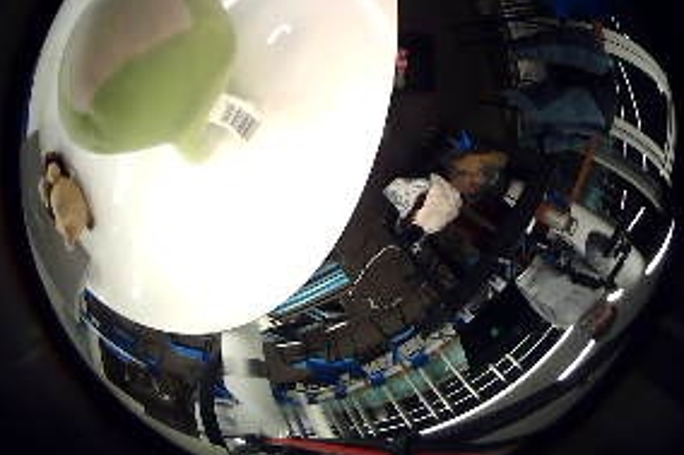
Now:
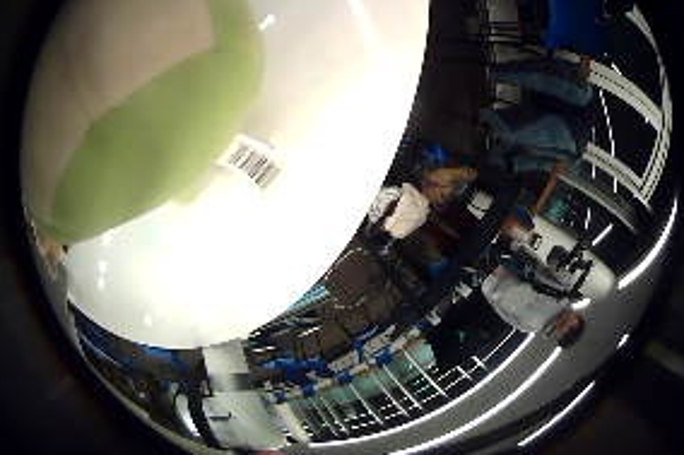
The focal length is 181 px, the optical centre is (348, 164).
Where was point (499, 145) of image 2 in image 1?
[528, 127]
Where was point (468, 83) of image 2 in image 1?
[489, 65]
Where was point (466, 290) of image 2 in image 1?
[500, 283]
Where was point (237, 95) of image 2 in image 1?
[217, 65]
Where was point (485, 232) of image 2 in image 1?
[518, 218]
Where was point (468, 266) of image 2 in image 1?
[502, 256]
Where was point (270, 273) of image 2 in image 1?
[268, 244]
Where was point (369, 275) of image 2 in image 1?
[405, 275]
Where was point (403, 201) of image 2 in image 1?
[432, 192]
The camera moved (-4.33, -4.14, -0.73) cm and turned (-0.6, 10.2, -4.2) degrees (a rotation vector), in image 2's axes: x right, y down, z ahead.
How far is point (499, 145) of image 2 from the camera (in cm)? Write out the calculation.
In image 1: (528, 127)
Lens distortion: too large to triangulate
Depth ~ 99.5 cm
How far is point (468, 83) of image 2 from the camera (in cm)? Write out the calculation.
In image 1: (489, 65)
Lens distortion: too large to triangulate
Depth ~ 139.7 cm
